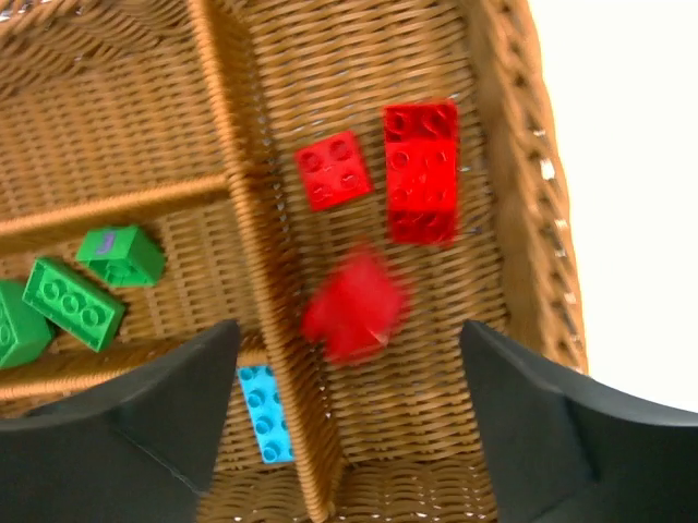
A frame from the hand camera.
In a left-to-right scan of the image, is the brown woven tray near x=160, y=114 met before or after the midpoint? Before
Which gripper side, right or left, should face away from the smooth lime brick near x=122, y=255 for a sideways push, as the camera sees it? Right
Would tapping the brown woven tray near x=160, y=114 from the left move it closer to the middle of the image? Yes
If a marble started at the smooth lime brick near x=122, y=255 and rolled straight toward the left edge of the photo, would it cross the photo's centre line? No
